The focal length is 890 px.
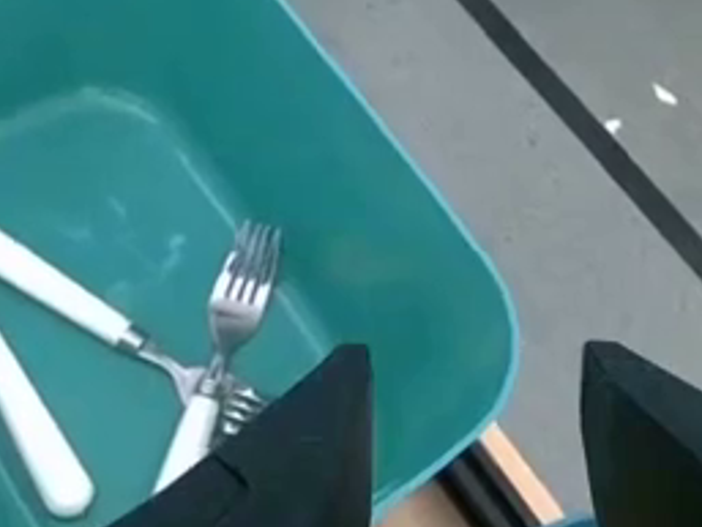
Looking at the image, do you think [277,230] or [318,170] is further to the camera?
[277,230]

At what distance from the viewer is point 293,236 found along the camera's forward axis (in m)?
0.408

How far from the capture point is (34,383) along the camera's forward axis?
0.379m

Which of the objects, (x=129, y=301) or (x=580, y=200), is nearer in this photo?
(x=129, y=301)

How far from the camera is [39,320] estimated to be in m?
0.392

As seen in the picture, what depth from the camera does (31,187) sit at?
0.421m

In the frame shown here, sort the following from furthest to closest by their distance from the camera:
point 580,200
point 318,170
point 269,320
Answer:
1. point 580,200
2. point 269,320
3. point 318,170

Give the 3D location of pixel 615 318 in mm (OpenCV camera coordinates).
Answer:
(455, 93, 1500)

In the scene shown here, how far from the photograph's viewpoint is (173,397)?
389mm

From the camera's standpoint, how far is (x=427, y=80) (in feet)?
5.483

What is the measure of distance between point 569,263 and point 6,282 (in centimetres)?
125.4

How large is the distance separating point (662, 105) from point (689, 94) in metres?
0.087

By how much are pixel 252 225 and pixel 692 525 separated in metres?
0.360

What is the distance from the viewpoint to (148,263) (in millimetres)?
416

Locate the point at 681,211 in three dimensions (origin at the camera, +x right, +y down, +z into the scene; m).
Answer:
(0.630, -0.099, 1.651)

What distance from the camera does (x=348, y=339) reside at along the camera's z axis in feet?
1.325

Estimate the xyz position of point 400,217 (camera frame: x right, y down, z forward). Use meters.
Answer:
(0.019, -0.018, 0.340)

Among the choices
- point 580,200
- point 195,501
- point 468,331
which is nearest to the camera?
point 195,501

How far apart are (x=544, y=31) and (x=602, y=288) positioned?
1.969 ft

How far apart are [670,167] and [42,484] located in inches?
61.56

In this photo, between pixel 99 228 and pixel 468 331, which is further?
pixel 99 228

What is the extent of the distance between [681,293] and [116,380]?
1361 mm

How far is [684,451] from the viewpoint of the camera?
76 millimetres
